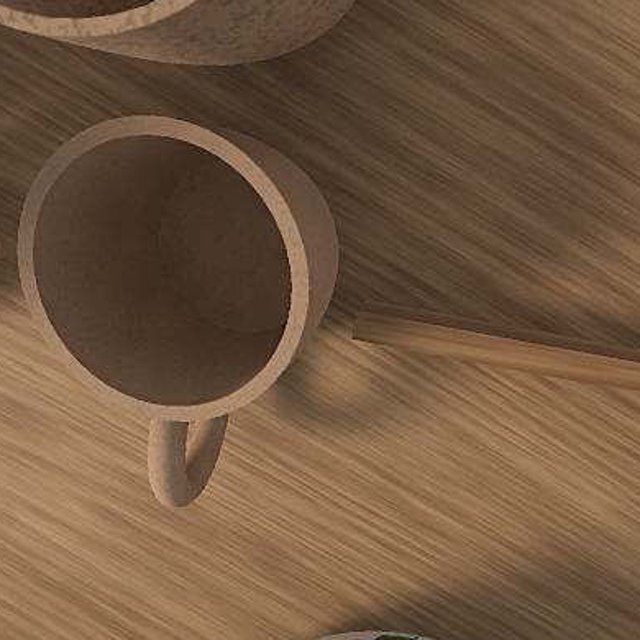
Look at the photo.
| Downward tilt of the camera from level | 71 deg |
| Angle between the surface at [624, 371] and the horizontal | 0 deg |
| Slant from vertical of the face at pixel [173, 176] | 13 deg |
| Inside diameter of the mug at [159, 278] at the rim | 6.4cm |
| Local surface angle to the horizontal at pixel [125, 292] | 84 deg |
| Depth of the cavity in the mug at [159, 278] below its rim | 5.6cm |
